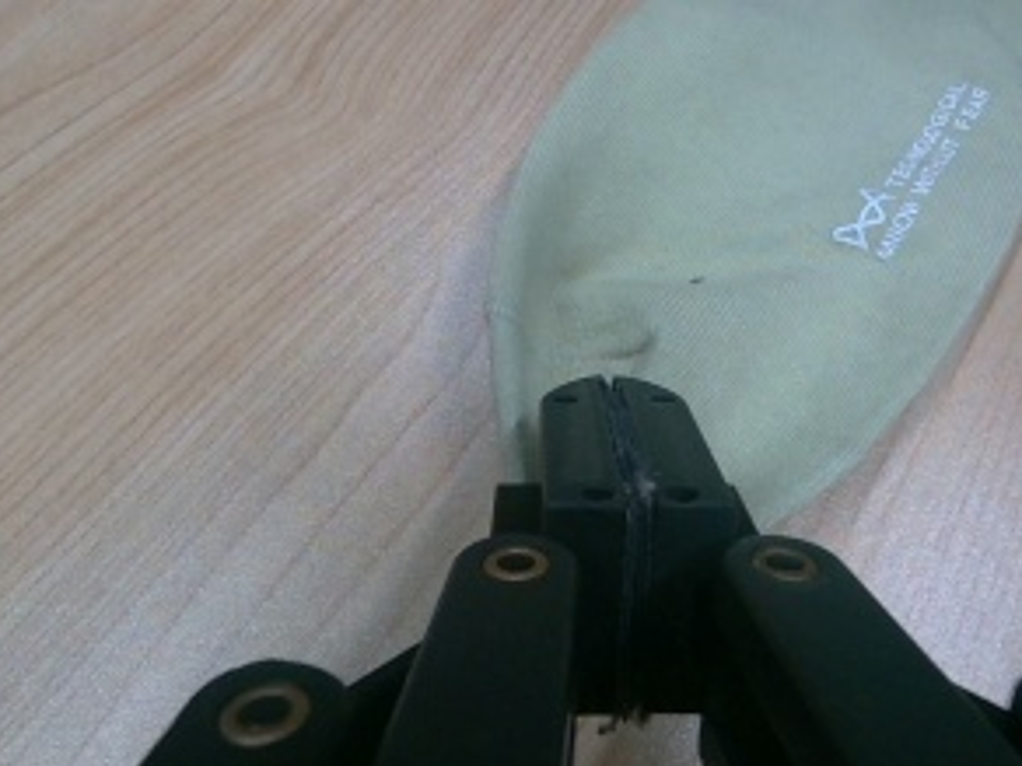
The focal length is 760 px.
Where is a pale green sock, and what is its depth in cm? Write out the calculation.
Position in the image: (768, 201)
Endpoints: (572, 83), (972, 315)
Apparent span = √((972 - 572)² + (315 - 83)²) = 462 px
Physical span ≈ 7.7 cm
Distance from the camera = focal length × physical span / apparent span = 760 × 7.7 / 462 = 12.7 cm
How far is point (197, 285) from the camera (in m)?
0.128
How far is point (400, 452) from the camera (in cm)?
11.6
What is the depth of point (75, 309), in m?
0.127
